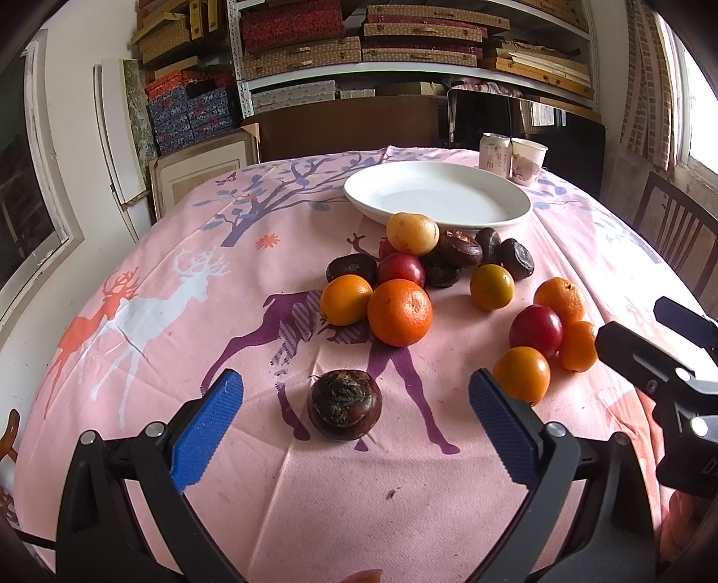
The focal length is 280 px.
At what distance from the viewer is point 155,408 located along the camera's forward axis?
0.157 metres

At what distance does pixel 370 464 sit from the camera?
129 mm

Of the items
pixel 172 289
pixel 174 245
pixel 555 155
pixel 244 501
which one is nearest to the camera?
pixel 244 501

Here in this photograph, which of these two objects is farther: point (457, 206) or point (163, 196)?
point (163, 196)

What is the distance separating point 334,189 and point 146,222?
1345mm

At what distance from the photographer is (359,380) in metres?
0.147

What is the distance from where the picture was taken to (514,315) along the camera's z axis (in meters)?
0.202

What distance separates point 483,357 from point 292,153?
4.099 ft

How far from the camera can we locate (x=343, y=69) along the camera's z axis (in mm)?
920

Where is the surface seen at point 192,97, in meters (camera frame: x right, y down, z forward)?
(-0.871, -1.061, 0.998)

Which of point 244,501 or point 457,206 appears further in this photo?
point 457,206

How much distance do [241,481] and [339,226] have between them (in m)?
0.288

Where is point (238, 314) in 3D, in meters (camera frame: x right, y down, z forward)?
(-0.104, 0.017, 0.231)

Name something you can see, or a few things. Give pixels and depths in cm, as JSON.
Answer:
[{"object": "chestnut", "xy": [345, 405], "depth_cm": 13.5}]

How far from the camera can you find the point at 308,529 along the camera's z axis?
0.330ft

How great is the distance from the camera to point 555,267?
243mm

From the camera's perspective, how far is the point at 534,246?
27.6 cm

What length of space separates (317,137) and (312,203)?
91.7 cm
